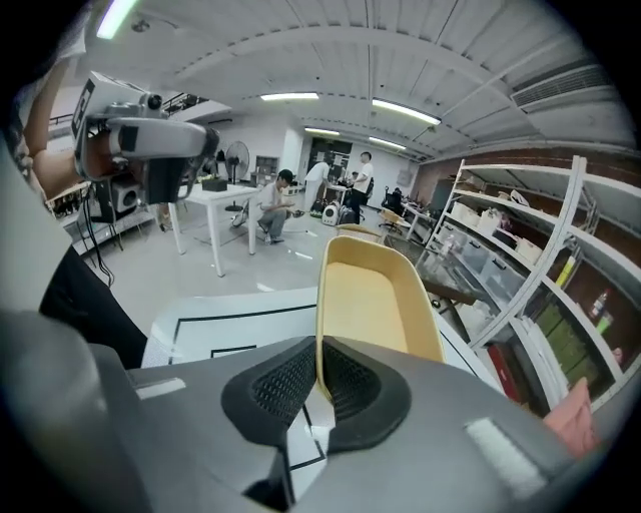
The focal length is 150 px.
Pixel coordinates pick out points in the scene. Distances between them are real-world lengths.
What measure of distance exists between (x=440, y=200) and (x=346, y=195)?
2.370 meters

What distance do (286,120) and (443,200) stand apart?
5.042 meters

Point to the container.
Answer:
[376, 301]

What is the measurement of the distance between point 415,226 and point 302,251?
13.420ft

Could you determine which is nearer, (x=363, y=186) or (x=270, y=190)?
(x=270, y=190)

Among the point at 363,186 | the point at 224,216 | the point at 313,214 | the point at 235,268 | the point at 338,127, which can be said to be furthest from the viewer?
the point at 338,127

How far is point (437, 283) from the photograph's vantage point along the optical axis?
2.446 feet

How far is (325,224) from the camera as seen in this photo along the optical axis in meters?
3.182

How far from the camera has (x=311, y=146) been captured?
5.050 metres

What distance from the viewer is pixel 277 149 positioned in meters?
4.278

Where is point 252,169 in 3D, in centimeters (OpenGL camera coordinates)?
(-240.9, 321.1, -470.8)

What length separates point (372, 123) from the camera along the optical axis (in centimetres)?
352.2

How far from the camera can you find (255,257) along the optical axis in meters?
1.740

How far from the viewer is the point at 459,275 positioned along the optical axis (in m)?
0.969

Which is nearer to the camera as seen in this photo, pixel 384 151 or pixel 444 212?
pixel 444 212

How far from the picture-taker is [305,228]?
2769mm

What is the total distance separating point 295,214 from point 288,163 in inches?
146.52

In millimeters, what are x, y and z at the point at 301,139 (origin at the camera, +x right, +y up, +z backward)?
(-678, 4471, -4779)
